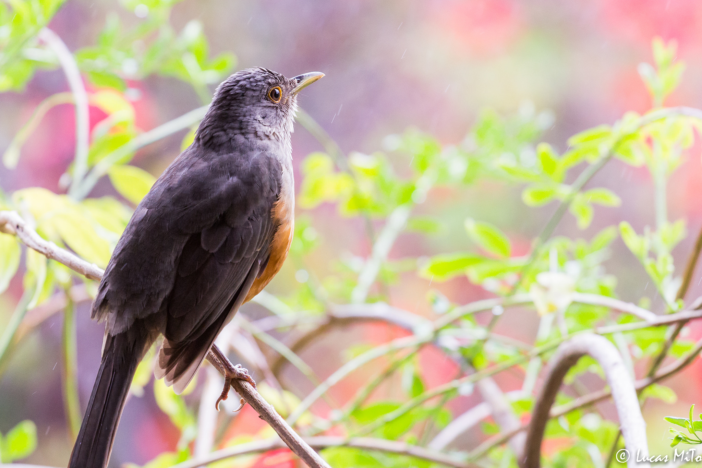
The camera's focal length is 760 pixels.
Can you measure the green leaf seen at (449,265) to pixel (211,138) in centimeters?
~14.4 cm

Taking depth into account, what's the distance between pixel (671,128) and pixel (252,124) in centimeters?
~22.1 cm

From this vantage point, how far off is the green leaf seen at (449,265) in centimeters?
~40.1 cm

